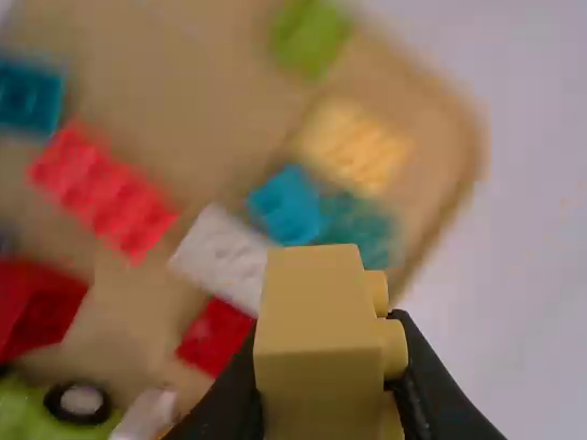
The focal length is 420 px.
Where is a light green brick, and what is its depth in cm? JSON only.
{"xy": [309, 30], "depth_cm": 18.9}
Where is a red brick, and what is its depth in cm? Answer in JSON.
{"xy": [101, 192], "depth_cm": 18.1}
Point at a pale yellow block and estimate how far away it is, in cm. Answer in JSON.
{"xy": [321, 338], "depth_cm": 6.3}
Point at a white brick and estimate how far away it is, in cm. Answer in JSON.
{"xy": [223, 258], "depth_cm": 18.9}
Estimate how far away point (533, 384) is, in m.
0.237
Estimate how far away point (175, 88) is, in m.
0.195
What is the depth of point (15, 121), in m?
0.174
